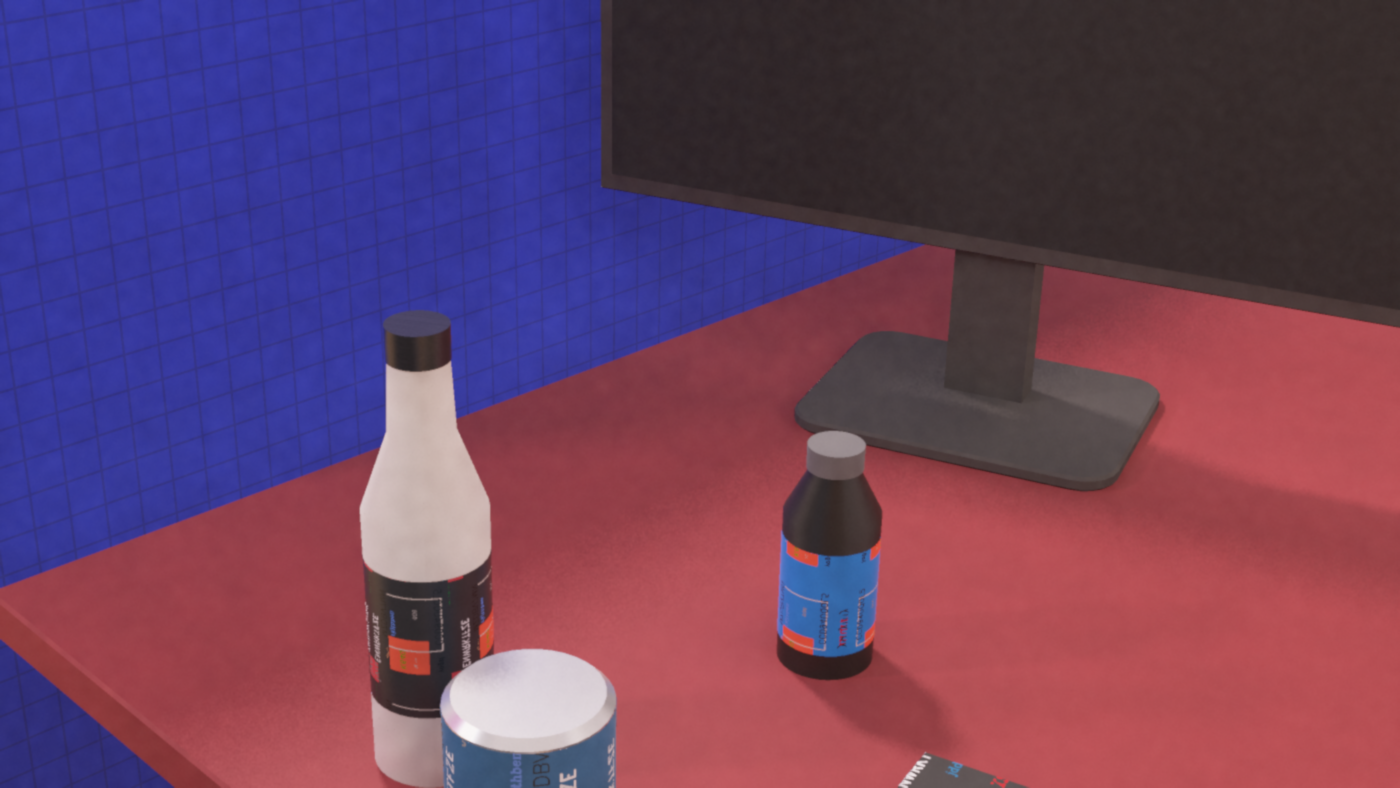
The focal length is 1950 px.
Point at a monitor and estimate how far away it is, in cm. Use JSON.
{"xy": [1027, 179], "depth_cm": 124.5}
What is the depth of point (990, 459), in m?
1.244
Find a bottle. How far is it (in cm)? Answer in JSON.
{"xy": [829, 563], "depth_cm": 99.9}
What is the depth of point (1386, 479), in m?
1.252
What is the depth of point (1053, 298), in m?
1.515
